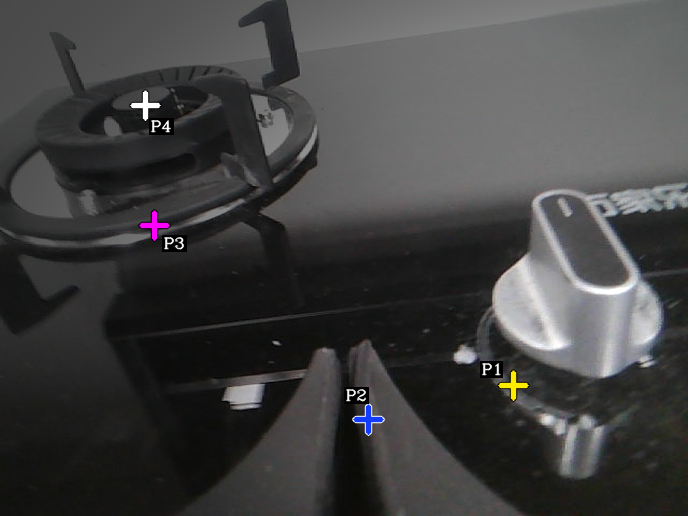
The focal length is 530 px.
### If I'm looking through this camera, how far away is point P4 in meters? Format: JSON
{"estimate_m": 0.347}

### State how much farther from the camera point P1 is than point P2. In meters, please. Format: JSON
{"estimate_m": 0.079}

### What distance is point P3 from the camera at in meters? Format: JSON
{"estimate_m": 0.274}

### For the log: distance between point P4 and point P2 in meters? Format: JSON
{"estimate_m": 0.316}

